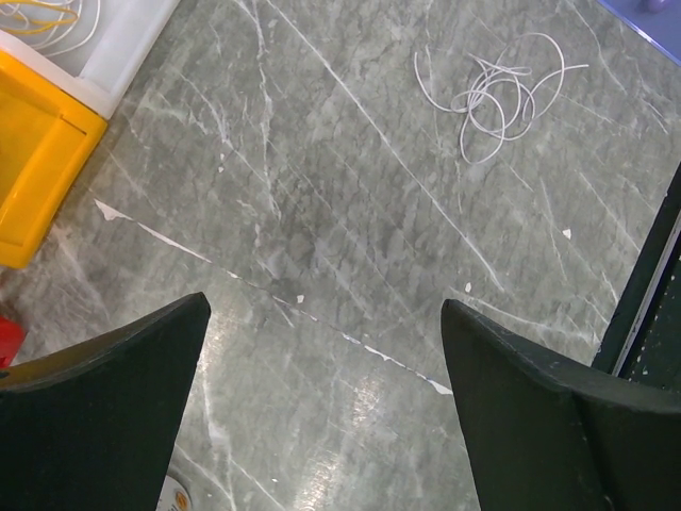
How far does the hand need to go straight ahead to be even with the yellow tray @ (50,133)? around 15.5 centimeters
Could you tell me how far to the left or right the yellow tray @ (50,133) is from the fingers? left 18.9 centimeters
